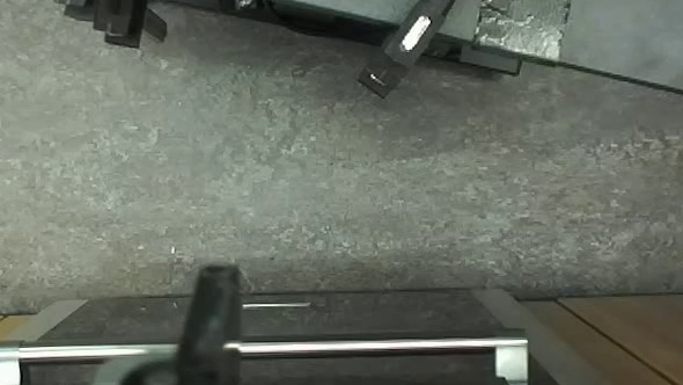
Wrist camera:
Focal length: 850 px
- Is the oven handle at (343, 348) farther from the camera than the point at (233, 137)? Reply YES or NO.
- NO
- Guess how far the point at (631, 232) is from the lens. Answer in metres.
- approx. 1.295 m
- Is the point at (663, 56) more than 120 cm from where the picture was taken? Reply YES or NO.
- NO
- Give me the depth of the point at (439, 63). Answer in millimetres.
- approx. 1283 mm
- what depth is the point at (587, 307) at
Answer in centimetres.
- approx. 112.5 cm
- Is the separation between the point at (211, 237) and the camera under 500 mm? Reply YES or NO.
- NO
